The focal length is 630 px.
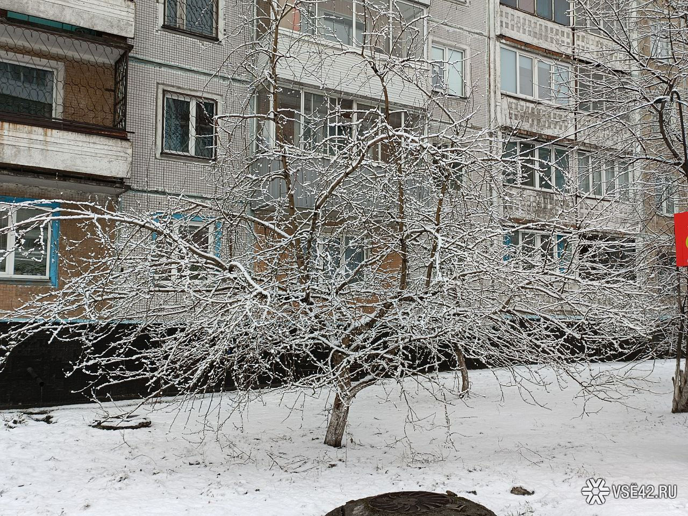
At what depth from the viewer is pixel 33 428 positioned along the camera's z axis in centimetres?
929

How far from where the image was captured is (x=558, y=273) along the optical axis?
6.98 meters

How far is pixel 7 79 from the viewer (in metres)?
12.1

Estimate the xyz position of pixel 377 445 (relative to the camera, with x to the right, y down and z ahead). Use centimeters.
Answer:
(46, 264, 888)

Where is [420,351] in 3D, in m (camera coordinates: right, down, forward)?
(1.00, 1.22, 8.24)

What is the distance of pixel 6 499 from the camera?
675 centimetres

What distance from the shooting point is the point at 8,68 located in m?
12.1

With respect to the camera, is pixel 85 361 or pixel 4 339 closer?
pixel 85 361

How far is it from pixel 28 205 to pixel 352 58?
981cm

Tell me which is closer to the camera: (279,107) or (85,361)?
(85,361)

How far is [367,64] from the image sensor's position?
8844 mm

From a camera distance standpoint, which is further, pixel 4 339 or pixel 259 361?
pixel 4 339

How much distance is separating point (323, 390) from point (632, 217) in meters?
6.80

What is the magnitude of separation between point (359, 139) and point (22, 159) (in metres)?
6.95

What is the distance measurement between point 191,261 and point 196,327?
0.77 metres

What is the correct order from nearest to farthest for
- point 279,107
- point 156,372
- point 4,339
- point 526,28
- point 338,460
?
1. point 156,372
2. point 338,460
3. point 4,339
4. point 279,107
5. point 526,28

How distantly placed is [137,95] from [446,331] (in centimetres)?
948

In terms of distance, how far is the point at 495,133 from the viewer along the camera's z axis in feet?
31.8

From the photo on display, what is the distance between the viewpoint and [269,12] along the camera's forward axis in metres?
14.4

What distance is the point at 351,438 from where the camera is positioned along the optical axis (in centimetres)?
887

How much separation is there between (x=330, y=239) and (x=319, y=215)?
0.98 metres

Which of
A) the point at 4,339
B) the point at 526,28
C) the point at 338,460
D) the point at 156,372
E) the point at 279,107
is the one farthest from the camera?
the point at 526,28

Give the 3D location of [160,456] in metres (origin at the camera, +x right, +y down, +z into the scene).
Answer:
(-2.41, 2.61, 8.30)
